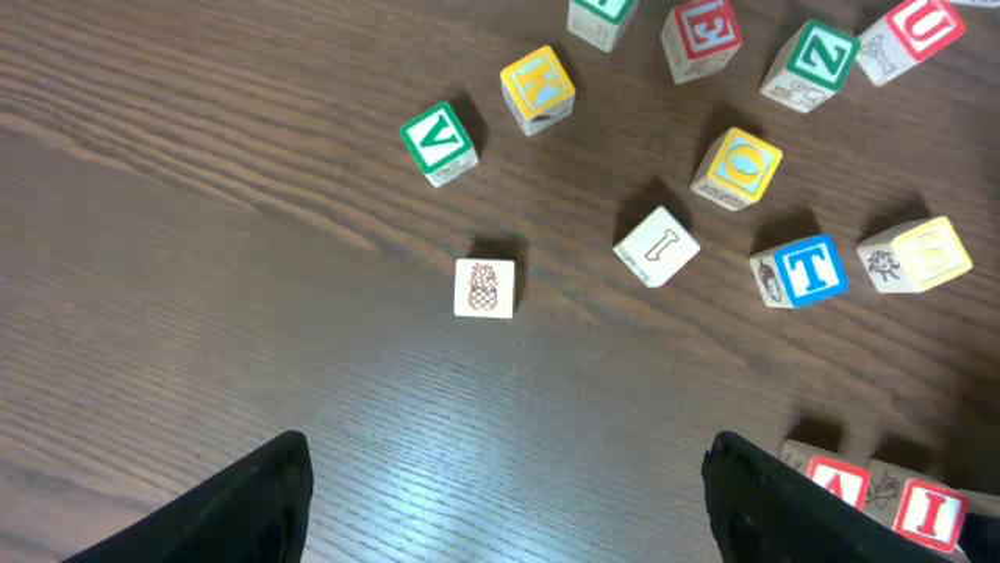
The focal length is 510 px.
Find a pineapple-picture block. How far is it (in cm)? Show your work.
Position in the image: (485, 276)
Endpoints: (456, 287), (515, 289)
Size in pixels = sqrt((515 - 456)^2 + (289 - 287)^2) = 59 px
Physical size ≈ 3.1 cm
Depth = focal length * physical size / size in pixels = 510 * 3.1 / 59 = 26.8 cm
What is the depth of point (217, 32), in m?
0.308
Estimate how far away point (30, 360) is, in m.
0.309
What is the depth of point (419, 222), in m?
0.296
